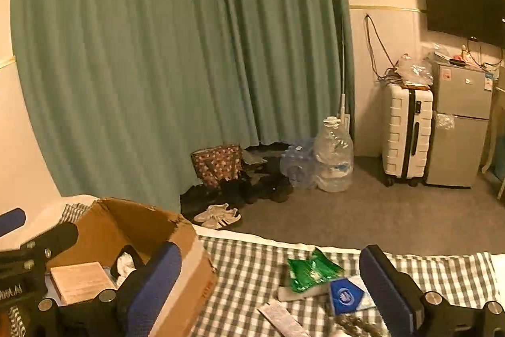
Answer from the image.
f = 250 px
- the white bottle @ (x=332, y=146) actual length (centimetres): 46.2
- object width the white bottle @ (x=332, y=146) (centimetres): 23.4
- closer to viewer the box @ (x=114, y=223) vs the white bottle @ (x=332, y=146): box
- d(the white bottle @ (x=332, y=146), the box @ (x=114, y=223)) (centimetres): 119.1
